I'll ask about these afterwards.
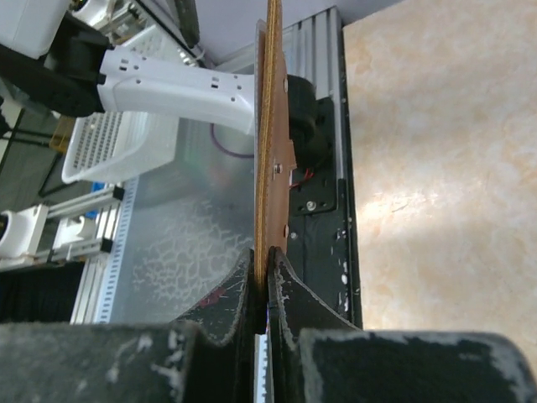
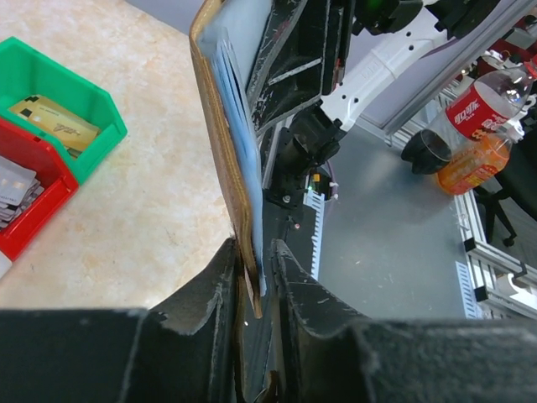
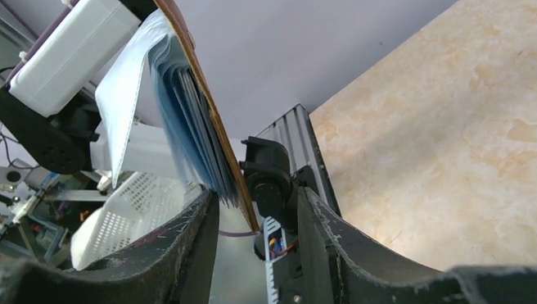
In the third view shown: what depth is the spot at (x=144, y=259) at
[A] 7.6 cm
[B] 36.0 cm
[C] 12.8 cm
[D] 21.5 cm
A
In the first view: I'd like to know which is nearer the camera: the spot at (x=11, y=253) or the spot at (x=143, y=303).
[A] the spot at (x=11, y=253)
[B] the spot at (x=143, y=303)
B
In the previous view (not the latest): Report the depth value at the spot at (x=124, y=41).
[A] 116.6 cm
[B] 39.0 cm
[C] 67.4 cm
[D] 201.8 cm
C
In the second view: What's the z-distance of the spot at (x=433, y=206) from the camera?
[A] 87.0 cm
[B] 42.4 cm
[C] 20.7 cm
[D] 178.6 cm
A
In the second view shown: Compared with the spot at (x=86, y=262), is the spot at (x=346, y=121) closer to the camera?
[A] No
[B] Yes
A
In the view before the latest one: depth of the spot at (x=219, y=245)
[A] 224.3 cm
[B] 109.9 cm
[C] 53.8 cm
C
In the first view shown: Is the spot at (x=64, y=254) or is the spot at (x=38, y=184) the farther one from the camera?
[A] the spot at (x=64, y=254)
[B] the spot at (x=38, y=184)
B
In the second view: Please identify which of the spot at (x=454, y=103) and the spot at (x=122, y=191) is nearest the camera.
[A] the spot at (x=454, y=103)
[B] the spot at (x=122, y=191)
B
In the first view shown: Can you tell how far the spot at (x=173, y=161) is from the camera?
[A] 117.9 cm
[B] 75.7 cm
B
